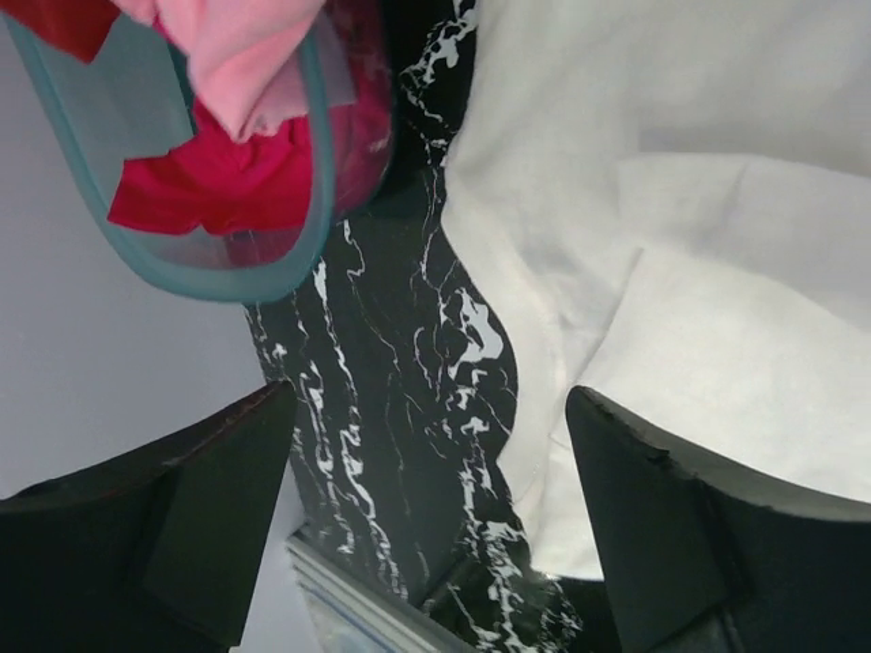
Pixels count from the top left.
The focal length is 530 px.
Q: To get the cloth @ <76, 26> more centred, should the arm rotate the camera a bit left?
A: Yes
Q: Would a gripper entering from the right border of the photo reach the cloth @ <76, 26> sooner than one entering from the left border?
A: No
